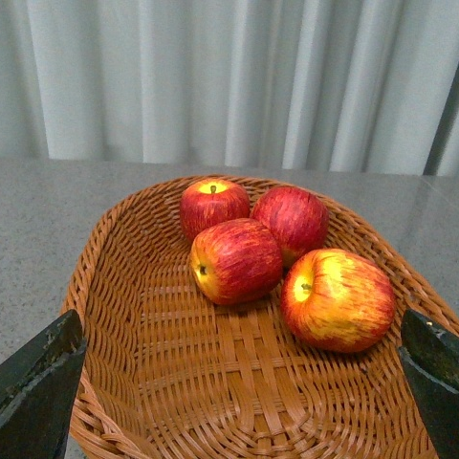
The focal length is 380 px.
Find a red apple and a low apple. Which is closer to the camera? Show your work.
Red apple: at (338, 303), depth ≈ 23.4 cm
Low apple: at (212, 201), depth ≈ 33.8 cm
Comparison: 23.4 < 33.8
Answer: red apple
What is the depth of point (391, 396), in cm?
23.0
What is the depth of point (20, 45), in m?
0.595
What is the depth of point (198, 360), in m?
0.262
